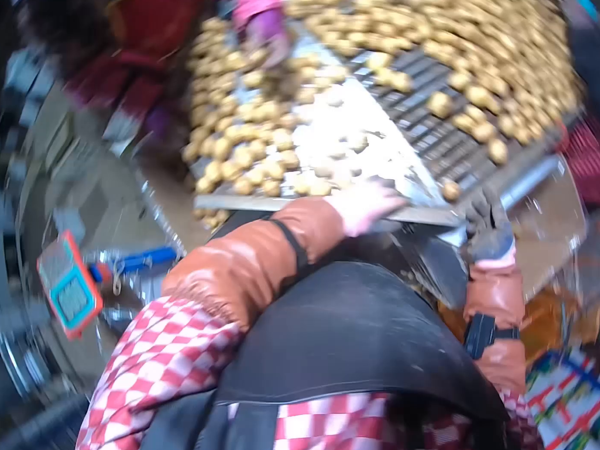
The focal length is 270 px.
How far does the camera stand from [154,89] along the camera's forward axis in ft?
1.843

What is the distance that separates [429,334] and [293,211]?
0.870 feet

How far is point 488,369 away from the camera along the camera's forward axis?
0.868 feet

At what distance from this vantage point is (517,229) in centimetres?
63.4

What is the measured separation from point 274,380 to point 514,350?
0.377m

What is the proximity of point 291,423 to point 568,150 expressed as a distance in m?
0.984

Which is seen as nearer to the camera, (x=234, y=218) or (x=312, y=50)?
(x=312, y=50)

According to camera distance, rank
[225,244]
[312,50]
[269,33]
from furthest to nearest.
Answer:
[312,50] > [269,33] > [225,244]

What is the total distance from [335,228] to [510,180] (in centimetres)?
43.1

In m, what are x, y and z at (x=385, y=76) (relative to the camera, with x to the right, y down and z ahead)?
(0.181, -0.333, 0.497)

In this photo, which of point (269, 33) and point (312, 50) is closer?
point (269, 33)

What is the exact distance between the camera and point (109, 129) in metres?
1.295

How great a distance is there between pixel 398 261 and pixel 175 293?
47.88 inches

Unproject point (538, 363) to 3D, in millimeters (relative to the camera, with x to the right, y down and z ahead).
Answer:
(1506, 903, 985)

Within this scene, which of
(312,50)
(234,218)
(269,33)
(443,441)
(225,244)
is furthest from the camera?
(234,218)

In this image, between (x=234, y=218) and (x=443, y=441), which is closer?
(x=443, y=441)

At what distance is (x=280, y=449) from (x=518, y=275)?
0.416 meters

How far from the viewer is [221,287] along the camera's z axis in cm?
26.2

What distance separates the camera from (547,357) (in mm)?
984

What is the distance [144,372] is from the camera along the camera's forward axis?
13.3cm

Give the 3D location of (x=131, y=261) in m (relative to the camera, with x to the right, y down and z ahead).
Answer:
(-0.571, 0.114, 0.753)

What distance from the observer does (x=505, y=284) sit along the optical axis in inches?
12.17

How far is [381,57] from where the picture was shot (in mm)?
496
